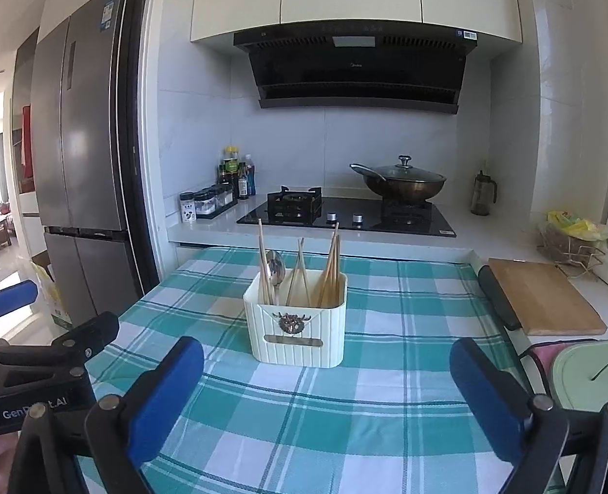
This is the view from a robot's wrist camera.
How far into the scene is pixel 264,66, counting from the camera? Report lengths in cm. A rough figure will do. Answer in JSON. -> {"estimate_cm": 111}
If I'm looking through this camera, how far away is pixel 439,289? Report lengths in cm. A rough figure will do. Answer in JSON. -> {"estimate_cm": 71}
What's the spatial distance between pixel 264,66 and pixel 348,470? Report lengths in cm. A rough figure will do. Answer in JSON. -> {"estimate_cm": 134}
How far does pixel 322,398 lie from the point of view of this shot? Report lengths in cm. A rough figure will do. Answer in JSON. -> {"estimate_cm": 42}
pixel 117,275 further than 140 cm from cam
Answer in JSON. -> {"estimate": false}
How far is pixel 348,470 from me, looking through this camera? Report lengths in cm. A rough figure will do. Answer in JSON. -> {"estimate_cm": 30}
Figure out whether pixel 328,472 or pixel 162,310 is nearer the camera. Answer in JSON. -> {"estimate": "pixel 328,472"}
